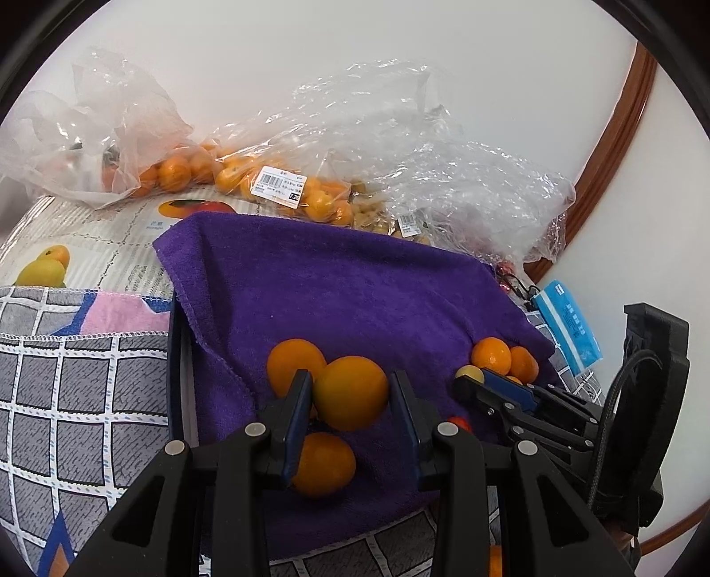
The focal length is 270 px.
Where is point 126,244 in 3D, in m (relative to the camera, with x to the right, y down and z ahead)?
(-0.182, -0.052, 0.162)

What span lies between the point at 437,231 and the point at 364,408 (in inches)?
10.94

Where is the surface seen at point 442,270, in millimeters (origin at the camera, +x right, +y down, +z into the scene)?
(107, -44, 302)

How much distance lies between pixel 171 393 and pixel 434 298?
9.58 inches

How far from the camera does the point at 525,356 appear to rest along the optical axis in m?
0.219

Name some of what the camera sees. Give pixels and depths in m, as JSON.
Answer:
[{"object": "orange", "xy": [351, 392], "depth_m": 0.105}]

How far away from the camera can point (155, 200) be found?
208mm

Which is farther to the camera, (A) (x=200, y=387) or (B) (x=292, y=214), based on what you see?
(B) (x=292, y=214)

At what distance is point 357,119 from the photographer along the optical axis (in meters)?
0.261

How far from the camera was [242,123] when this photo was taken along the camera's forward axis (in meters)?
0.245

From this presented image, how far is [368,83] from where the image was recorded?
216 mm

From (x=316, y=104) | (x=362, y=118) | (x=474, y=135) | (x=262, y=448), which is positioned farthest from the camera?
(x=474, y=135)

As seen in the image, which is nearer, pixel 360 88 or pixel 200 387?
pixel 200 387

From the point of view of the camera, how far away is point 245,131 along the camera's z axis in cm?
24.5

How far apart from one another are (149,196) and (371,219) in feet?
0.817

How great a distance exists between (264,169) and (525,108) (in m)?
0.455

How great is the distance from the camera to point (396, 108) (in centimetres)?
25.4

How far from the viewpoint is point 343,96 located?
0.231 m
